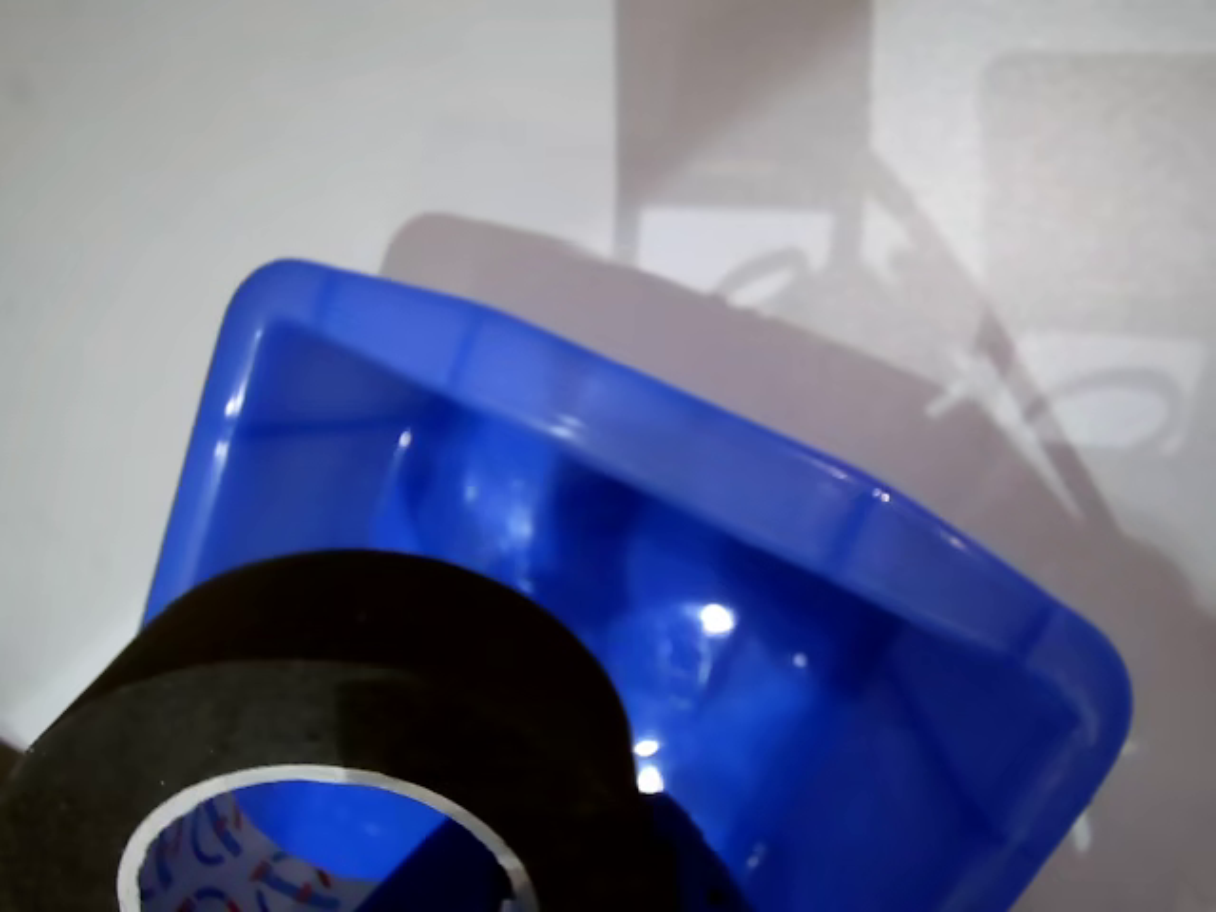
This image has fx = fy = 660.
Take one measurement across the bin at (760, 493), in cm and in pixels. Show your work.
Real size ~ 12.9 cm
Edge pixels: (201, 397), (1074, 818)
Size in pixels = sqrt((1074 - 201)**2 + (818 - 397)**2) = 969 px
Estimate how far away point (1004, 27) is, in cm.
10.8
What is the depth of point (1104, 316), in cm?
11.2
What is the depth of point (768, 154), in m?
0.120
